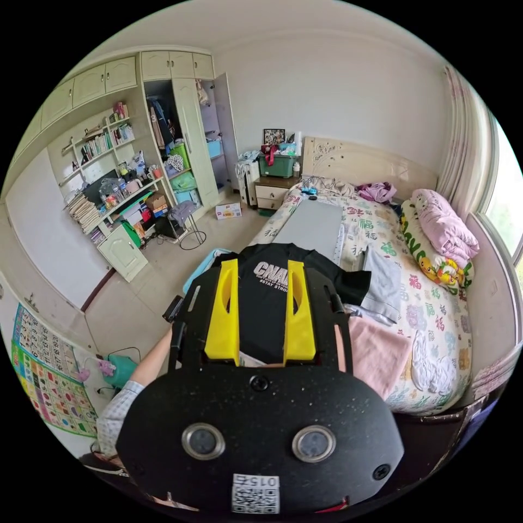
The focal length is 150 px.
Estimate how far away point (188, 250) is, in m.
1.887
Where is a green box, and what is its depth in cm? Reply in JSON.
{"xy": [282, 166], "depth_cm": 181.2}
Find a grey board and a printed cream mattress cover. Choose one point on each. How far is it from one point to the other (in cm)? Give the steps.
Grey board: pixel (315, 226), depth ≈ 123.4 cm
Printed cream mattress cover: pixel (362, 227), depth ≈ 119.4 cm
Offset across the image ≈ 45.9 cm
Depth offset = 123.4 − 119.4 = 4.0 cm
Straight-line distance = √(offset across the image² + depth offset²) = √(45.9² + 4.0²) = 46.1 cm
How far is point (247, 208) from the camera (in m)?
2.406
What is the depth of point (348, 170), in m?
1.660
